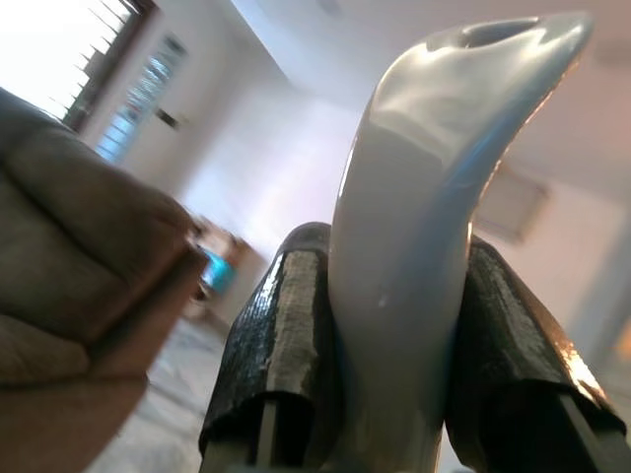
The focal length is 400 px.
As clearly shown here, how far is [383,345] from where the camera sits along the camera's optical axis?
61 millimetres

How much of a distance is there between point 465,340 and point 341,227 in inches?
1.01

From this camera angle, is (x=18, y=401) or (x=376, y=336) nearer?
(x=376, y=336)

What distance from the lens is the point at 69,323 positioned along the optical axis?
0.879 metres

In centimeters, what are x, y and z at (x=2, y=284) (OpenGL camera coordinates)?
(-71.5, -11.8, -90.5)

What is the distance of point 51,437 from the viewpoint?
34.92 inches

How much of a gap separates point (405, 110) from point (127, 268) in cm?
96.3

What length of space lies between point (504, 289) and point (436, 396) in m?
0.020

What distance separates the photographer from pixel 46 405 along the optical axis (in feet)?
2.795

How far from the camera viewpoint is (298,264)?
0.219 feet

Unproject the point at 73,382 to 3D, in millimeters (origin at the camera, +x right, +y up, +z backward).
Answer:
(-543, -336, -887)

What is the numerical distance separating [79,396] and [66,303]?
8.64 inches

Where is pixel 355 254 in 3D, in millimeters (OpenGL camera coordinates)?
(6, -3, -61)

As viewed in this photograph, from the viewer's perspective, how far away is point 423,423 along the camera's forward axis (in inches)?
2.54

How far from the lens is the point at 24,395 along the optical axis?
2.688 feet

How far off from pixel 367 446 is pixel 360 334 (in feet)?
0.063

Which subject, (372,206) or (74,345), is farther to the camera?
(74,345)

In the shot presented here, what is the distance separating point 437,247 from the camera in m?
0.057

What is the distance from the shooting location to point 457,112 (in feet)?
0.204

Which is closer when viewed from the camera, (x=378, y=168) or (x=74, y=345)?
(x=378, y=168)

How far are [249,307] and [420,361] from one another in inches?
1.10
